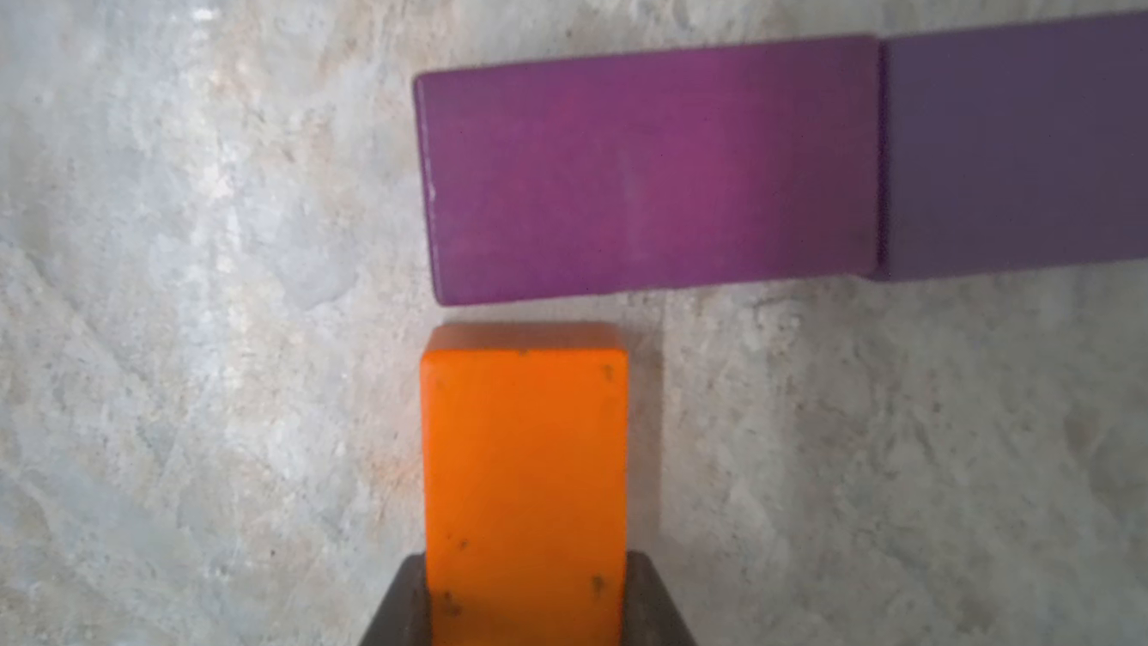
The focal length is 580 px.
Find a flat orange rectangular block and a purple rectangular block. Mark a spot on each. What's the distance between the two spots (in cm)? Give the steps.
Flat orange rectangular block: at (525, 462), depth ≈ 8.1 cm
Purple rectangular block: at (650, 168), depth ≈ 7.9 cm
Difference in the image plane ≈ 4.2 cm
Depth difference = 8.1 − 7.9 = 0.2 cm
Straight-line distance = √(difference in the image plane² + depth difference²) = √(4.2² + 0.2²) = 4.2 cm
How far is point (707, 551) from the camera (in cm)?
10.4
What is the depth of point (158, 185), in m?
0.094
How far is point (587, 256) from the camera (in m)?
0.080
